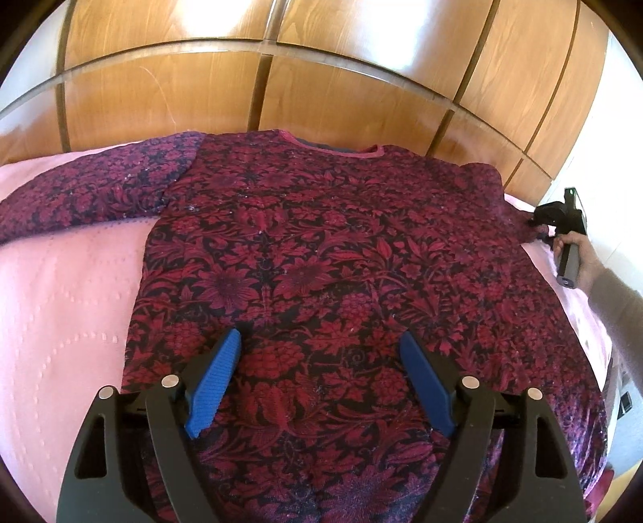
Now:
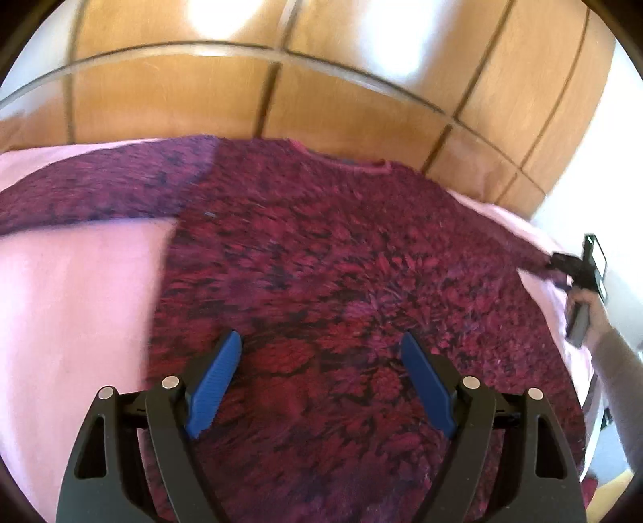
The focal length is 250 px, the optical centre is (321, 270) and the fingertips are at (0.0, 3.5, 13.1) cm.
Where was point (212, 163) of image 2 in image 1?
[196, 157]
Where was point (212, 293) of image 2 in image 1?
[196, 293]
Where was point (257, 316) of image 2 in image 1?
[243, 318]
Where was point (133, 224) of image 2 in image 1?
[116, 226]
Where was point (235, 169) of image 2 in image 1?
[220, 162]
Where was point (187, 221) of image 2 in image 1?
[170, 217]
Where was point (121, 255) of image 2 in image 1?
[102, 257]
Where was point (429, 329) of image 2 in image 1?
[438, 320]
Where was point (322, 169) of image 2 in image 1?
[313, 156]
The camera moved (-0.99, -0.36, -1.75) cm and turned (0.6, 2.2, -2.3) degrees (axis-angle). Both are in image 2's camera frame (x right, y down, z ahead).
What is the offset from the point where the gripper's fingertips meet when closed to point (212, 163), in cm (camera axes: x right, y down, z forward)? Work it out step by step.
Same point in image 1: (196, 157)
Lens distortion: too large to triangulate
Depth ~ 21.5 cm
Right of the camera ~ -10.8 cm
Down from the camera ~ -10.7 cm
From the fingertips = (right, down, depth) - fingertips = (-10.8, -10.7, 21.5) - (0.0, 3.5, 13.1) = (-10.8, -14.2, 8.4) cm
Between the fingers? no
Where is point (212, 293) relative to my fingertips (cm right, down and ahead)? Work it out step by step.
Same point in image 1: (196, 293)
Lens distortion: too large to triangulate
Depth ~ 13.8 cm
Right of the camera ~ -6.5 cm
Down from the camera ~ 1.4 cm
From the fingertips = (right, down, depth) - fingertips = (-6.5, 1.4, 13.8) - (0.0, 3.5, 13.1) = (-6.5, -2.1, 0.7) cm
Between the fingers? no
